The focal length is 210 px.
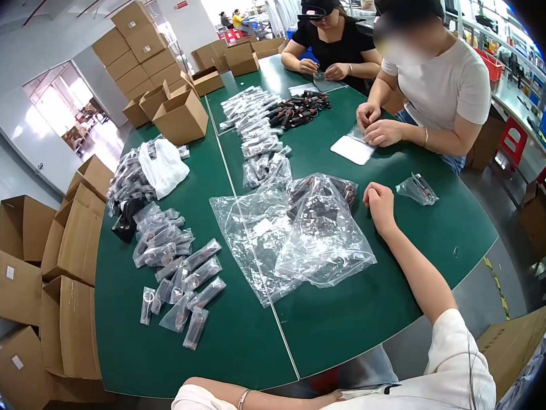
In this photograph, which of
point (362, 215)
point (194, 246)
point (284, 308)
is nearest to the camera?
point (284, 308)

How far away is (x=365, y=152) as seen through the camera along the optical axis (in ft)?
1.737

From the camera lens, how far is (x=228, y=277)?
1.408 feet

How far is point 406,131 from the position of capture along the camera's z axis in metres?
0.469

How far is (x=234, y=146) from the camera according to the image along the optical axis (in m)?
0.679

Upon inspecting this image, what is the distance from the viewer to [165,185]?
2.002 feet

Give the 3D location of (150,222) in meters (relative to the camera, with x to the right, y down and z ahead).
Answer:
(-0.348, 0.050, 0.521)

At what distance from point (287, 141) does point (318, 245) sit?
0.358 metres

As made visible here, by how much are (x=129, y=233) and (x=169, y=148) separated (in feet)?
1.033

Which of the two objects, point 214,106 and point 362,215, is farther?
point 214,106

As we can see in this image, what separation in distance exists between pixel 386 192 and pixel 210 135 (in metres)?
0.658

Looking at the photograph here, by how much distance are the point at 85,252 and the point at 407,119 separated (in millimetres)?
1916

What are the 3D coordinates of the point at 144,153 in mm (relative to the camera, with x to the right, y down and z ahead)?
(-433, -180, 602)

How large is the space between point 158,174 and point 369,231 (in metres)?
0.641

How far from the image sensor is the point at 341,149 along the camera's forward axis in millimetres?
554

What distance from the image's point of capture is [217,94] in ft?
3.427

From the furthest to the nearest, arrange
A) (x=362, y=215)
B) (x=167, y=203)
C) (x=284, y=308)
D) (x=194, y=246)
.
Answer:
(x=167, y=203) → (x=194, y=246) → (x=362, y=215) → (x=284, y=308)

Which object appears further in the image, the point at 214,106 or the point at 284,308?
the point at 214,106

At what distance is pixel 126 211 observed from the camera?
557 millimetres

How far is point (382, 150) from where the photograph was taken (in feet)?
1.719

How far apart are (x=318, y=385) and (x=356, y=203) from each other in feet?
1.698

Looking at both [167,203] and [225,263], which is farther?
[167,203]

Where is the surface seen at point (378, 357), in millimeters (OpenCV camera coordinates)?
(267, 367, 362)
